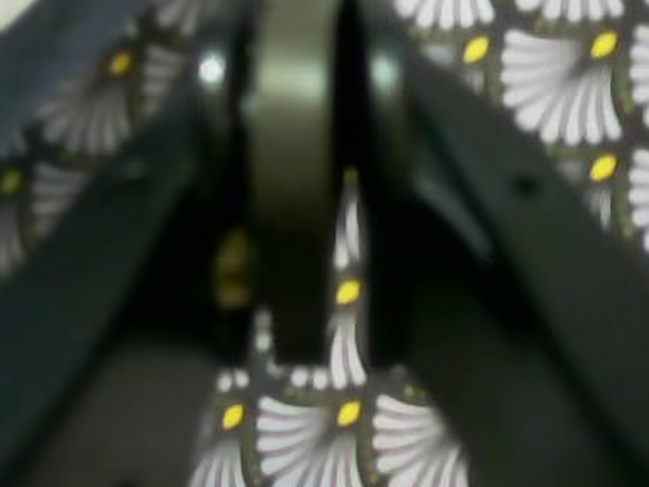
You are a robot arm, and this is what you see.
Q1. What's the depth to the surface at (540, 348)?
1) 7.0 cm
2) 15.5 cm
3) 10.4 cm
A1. 1

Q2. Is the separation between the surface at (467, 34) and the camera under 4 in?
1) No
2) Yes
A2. 1

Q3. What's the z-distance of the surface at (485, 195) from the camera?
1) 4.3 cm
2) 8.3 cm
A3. 2

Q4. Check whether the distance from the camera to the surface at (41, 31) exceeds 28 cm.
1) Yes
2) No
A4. 2

